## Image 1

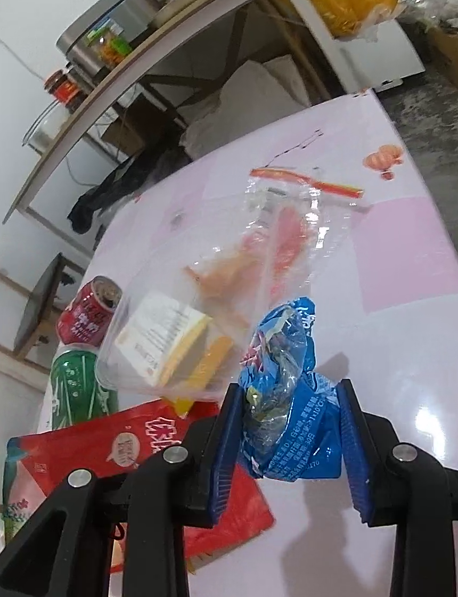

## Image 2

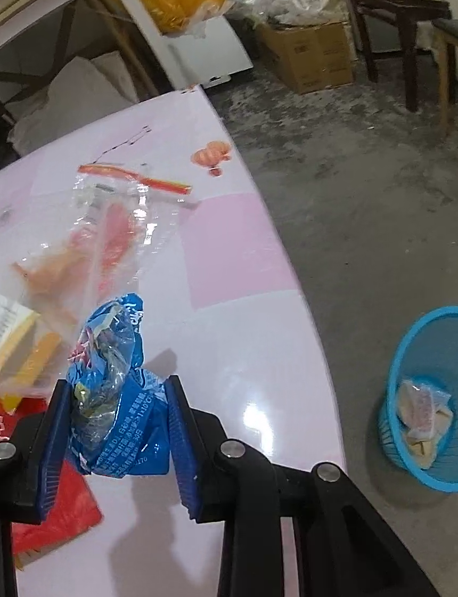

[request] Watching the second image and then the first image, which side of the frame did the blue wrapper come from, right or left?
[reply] Left
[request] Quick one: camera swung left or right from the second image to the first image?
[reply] Left
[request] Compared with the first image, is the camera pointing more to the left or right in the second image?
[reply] Right
